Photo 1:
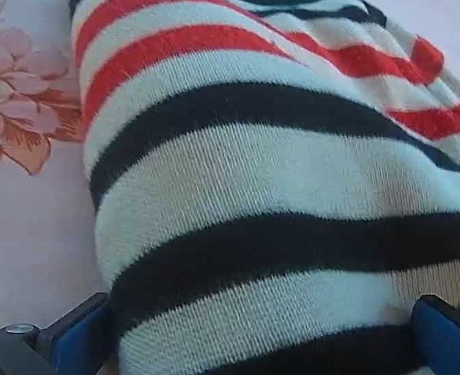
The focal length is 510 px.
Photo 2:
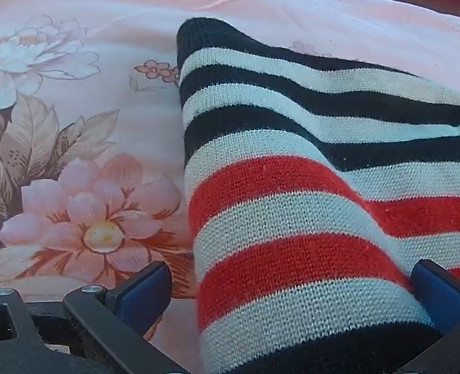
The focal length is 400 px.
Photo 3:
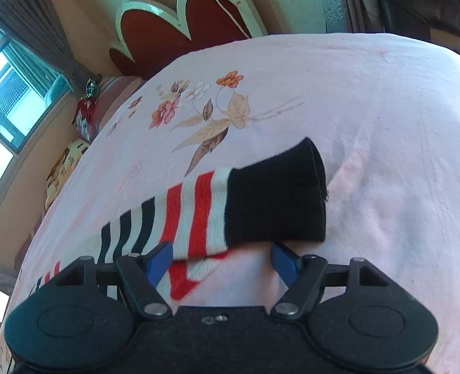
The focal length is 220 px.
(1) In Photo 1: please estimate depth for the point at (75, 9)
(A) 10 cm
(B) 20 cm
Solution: B
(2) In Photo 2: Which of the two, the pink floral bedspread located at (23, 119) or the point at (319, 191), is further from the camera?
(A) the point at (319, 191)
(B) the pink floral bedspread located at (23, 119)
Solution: B
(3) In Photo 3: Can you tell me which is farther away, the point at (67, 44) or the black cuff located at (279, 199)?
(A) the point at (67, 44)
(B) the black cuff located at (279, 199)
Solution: A
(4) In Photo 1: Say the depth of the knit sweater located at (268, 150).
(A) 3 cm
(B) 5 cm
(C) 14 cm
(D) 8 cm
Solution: C
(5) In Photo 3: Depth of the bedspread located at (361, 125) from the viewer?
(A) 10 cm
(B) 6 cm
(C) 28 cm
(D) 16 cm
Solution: D
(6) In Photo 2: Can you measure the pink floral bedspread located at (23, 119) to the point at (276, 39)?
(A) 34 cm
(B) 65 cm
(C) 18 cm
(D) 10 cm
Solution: C
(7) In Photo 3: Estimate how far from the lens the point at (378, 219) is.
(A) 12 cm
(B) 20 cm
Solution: A
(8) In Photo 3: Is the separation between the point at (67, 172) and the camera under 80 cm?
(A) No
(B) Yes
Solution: A
